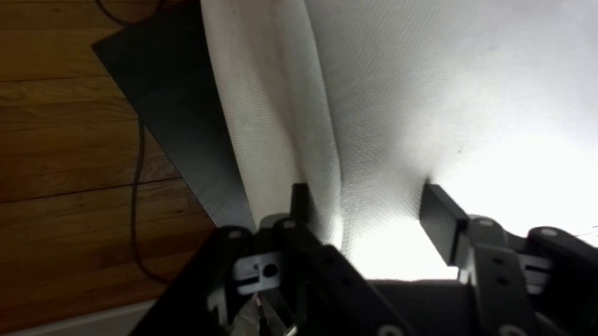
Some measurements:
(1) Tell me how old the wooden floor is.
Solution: I can't tell the floor's age from a photo.
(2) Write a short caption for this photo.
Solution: Robot gripper over pale fabric
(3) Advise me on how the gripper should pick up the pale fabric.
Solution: Pinch a raised fold of the fabric between the fingers and lift it slowly so that it doesn't snag.
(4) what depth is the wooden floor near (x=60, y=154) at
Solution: Around 31.4 inches
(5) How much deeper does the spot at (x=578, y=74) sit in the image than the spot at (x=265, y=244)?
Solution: Around 2.5 inches
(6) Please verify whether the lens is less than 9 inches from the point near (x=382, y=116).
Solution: Yes
